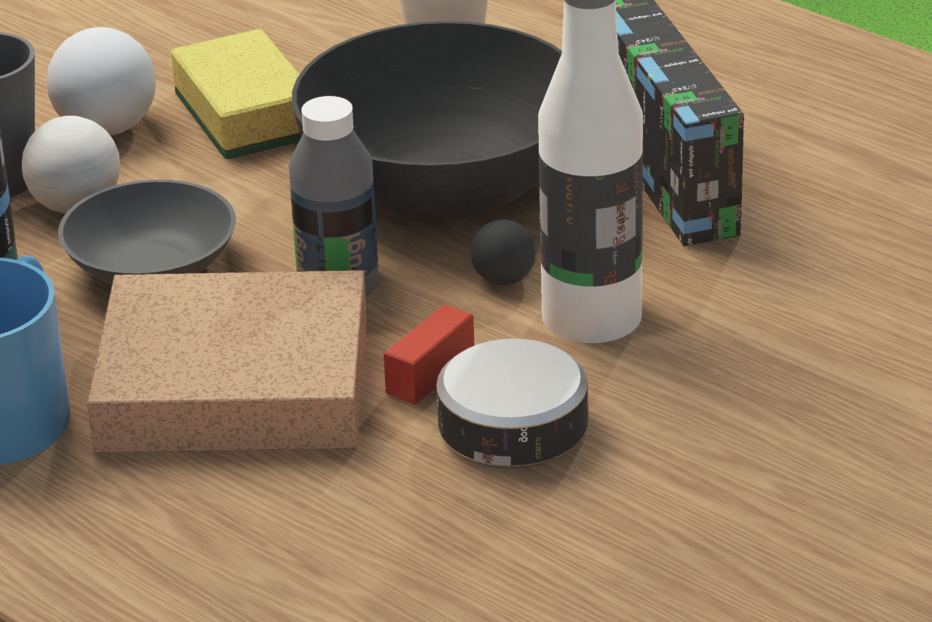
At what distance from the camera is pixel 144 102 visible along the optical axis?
1.89 m

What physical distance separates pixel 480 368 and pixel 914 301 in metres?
0.28

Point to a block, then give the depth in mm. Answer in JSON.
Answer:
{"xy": [427, 353], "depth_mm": 1634}

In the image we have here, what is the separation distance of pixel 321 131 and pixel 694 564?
14.03 inches

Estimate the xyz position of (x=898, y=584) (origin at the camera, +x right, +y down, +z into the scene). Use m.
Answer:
(0.226, 0.143, 1.494)

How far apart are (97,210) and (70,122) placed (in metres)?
0.06

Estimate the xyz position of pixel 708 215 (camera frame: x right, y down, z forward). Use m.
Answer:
(0.150, -0.059, 1.766)

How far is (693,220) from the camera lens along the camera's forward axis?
176.5cm

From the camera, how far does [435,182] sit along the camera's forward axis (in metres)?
1.74

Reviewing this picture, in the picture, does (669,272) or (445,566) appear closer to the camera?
(445,566)

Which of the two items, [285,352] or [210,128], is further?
[210,128]

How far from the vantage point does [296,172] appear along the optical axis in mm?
1693

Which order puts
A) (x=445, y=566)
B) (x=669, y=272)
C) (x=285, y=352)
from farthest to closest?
(x=669, y=272), (x=285, y=352), (x=445, y=566)

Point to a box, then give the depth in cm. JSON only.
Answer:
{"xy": [230, 362], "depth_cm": 162.0}

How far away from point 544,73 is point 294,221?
233 millimetres

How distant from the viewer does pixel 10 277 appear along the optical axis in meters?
1.63

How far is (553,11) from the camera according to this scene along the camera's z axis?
2041 mm

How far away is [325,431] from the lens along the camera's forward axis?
63.02 inches

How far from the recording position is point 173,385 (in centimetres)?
160.3
